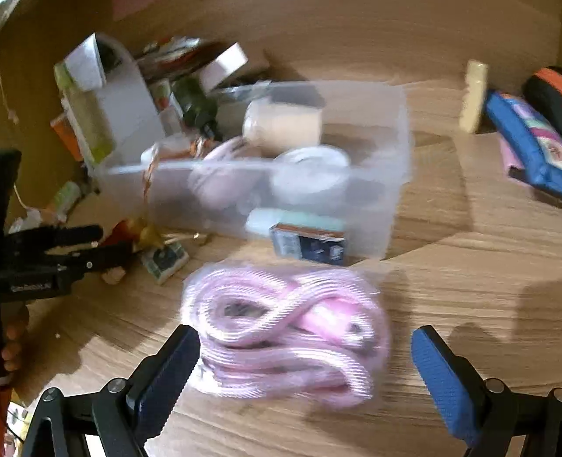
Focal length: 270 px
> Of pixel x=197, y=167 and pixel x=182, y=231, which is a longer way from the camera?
pixel x=182, y=231
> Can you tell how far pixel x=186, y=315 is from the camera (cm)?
13.5
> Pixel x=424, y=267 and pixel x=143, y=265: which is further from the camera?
pixel x=143, y=265
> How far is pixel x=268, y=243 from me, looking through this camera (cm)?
20.6
